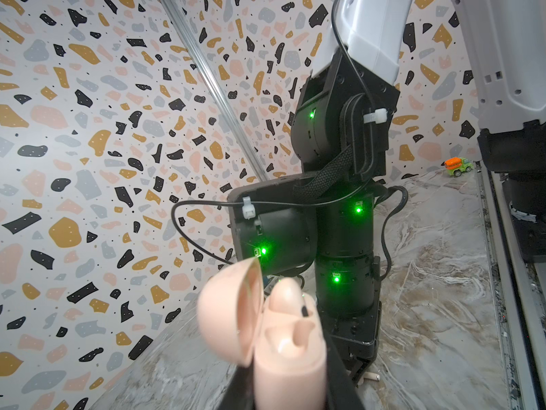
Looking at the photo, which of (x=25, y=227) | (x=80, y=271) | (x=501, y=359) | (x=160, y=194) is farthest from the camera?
(x=160, y=194)

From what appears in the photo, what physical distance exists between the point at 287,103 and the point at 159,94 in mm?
419

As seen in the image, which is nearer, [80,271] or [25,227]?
[25,227]

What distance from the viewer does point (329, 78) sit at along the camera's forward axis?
0.571 ft

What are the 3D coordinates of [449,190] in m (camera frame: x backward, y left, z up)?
(-0.483, -0.391, 0.030)

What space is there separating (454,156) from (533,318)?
510 mm

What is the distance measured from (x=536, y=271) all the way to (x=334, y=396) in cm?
36.5

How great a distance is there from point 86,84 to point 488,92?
2.836 feet

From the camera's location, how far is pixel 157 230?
712 mm

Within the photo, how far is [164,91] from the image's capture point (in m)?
0.808

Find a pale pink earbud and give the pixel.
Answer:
(286, 296)

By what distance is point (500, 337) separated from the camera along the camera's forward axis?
223 millimetres

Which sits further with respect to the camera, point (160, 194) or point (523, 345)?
point (160, 194)

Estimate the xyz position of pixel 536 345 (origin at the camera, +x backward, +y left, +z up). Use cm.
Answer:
(-20.2, -26.0, -12.9)

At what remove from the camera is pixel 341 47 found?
168 millimetres

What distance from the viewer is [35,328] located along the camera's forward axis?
0.510m

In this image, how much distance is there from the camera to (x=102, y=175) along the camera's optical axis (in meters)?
0.645

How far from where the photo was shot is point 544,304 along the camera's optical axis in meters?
0.228
